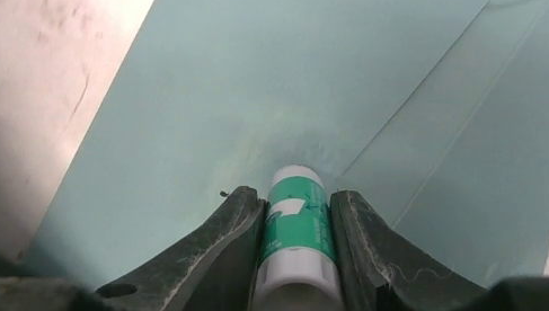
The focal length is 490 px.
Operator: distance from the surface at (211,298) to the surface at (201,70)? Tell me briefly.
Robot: roughly 10.8 cm
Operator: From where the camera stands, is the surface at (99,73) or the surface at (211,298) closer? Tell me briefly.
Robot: Should be the surface at (211,298).
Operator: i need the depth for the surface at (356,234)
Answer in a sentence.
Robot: The depth is 10.1 cm.
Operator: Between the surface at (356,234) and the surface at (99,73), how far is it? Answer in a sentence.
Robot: They're about 11.5 cm apart.
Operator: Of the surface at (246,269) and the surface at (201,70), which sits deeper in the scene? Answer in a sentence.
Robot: The surface at (201,70), it's more distant.
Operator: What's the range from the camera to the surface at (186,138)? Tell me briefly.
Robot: Around 17.5 cm.
